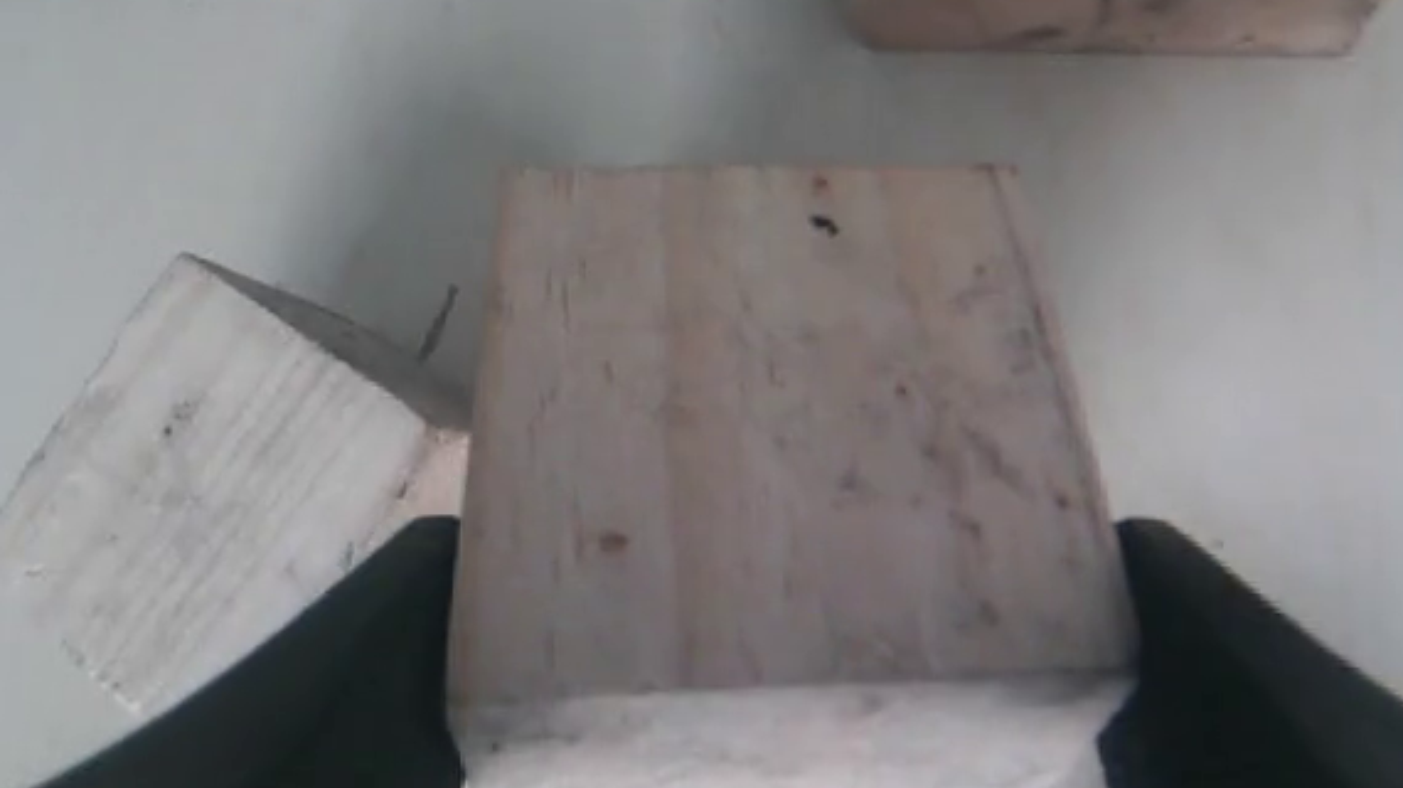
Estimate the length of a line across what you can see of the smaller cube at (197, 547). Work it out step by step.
True size ≈ 5.1 cm
Endpoints: (99, 688), (334, 353)
Size in the image = √((334 − 99)² + (688 − 353)²) = 409 px
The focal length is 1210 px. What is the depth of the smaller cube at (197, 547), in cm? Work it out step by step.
Depth = focal length × true size / size in the image = 1210 × 5.1 / 409 = 15.1 cm
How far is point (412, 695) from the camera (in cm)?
9.8
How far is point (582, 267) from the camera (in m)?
0.120
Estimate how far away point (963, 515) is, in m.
0.103
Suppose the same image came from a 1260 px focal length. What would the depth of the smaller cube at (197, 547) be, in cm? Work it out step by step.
Depth = focal length × true size / size in the image = 1260 × 5.1 / 409 = 15.7 cm
